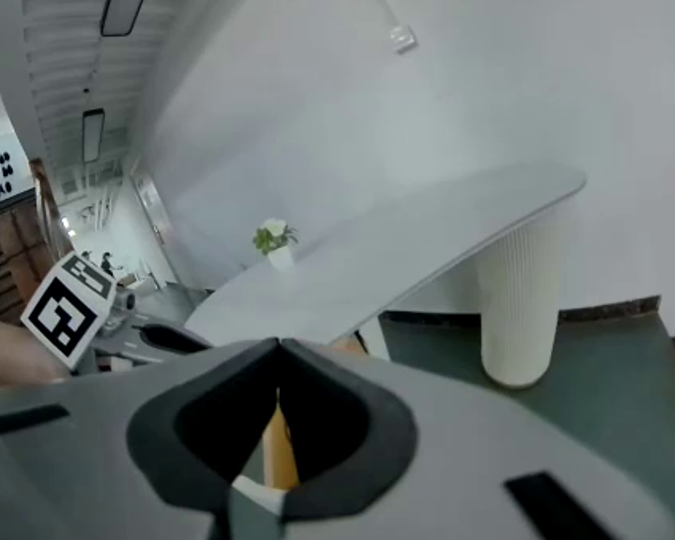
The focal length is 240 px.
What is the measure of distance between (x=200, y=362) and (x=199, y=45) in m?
1.99

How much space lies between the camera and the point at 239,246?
1.92 m

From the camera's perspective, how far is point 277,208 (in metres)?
1.47

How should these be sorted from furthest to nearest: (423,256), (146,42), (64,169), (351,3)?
1. (64,169)
2. (146,42)
3. (351,3)
4. (423,256)

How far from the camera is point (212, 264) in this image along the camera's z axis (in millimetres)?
2381

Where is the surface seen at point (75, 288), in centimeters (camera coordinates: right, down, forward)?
(-21.8, 2.9, 13.3)

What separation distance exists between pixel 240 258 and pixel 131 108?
2.32 meters

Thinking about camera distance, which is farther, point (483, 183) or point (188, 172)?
point (188, 172)

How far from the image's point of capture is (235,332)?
0.46 meters

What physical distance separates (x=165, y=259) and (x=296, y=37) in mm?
3685

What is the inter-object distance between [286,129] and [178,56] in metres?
1.27

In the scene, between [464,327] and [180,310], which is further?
[180,310]

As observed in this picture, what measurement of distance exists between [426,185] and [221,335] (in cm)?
94.5

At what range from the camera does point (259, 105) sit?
109.9 cm

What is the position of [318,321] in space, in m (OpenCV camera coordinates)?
(-0.031, 0.088, 0.414)

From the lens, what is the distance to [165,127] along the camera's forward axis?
63.60 inches

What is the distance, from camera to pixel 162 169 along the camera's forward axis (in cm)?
199.5

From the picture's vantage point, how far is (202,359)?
8.4cm

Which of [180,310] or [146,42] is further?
[180,310]

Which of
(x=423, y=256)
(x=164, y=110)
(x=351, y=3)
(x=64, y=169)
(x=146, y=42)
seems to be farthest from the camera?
(x=64, y=169)

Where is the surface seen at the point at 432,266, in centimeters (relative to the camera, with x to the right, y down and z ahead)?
(17.5, -0.4, 44.2)

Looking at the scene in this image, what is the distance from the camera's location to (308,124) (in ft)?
3.43

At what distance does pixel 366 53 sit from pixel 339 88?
7.69 inches
